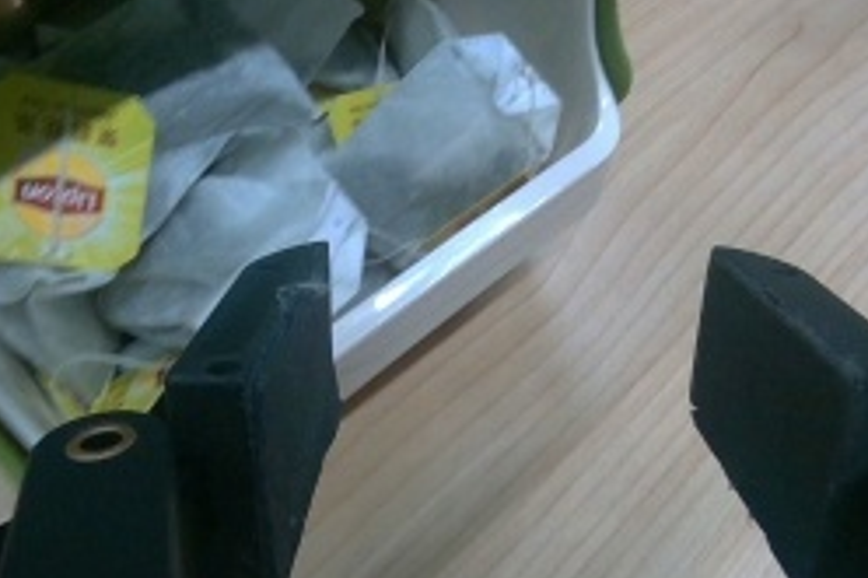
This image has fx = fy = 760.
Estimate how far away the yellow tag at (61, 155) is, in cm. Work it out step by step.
Real span ≈ 3.2 cm
Edge pixels: (46, 263), (71, 86)
Span in pixels = √((71 − 46)² + (263 − 86)²) = 179 px
Depth = focal length × real span ÷ span in pixels = 760 × 3.2 ÷ 179 = 13.6 cm
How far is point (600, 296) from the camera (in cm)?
21.8
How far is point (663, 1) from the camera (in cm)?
30.1
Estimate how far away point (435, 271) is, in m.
0.144
